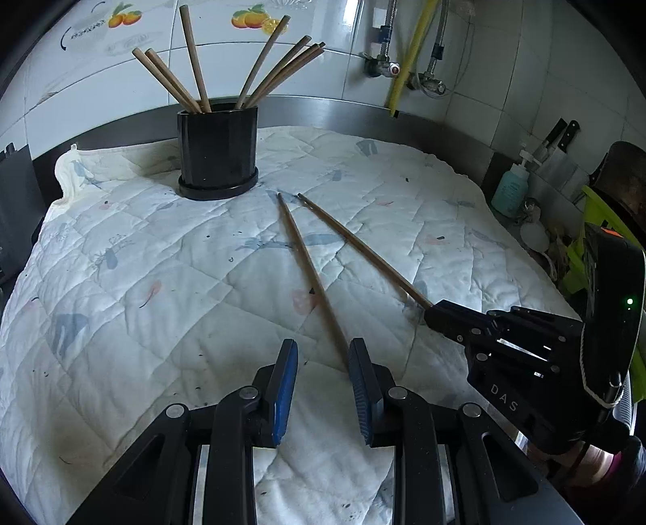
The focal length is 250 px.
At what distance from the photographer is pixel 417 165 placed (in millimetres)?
450

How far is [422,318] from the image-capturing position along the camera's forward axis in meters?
0.186

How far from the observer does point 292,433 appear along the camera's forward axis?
11.6 cm

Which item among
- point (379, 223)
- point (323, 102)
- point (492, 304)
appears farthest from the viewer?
point (323, 102)

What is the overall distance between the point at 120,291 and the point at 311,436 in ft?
0.603

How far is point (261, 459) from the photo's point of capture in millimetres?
103

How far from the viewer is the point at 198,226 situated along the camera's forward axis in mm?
227

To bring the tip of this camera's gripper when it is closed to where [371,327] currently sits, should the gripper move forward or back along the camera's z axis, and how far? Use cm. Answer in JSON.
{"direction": "forward", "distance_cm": 4.3}

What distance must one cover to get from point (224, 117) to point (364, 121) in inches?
12.92

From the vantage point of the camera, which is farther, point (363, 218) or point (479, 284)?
point (363, 218)

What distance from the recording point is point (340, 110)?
0.394 m

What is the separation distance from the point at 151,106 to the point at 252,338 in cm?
42.0

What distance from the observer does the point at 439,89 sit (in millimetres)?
360

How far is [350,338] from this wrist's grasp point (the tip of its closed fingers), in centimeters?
3.8

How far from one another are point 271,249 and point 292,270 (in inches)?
1.30

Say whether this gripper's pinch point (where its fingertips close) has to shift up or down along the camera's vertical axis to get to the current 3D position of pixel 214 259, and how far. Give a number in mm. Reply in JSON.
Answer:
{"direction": "up", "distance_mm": 53}

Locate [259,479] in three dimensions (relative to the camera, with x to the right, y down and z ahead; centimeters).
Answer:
(-3.3, 10.3, 9.5)

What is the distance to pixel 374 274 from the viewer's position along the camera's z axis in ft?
0.698

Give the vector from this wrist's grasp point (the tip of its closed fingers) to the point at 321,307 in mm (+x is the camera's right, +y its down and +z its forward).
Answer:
(-1, -16, 49)

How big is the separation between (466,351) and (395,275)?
0.095m

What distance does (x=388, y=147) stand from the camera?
457 millimetres

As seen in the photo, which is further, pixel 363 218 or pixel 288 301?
pixel 363 218

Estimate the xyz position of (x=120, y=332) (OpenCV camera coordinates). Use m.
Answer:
(-0.147, 0.038, 0.133)

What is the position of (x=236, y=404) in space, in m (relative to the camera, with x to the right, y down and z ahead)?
(-0.027, 0.039, 0.068)

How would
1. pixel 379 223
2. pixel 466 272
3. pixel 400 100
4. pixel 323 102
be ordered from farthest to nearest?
1. pixel 400 100
2. pixel 323 102
3. pixel 379 223
4. pixel 466 272

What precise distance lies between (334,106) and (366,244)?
1.064 ft

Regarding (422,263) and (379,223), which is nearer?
(422,263)
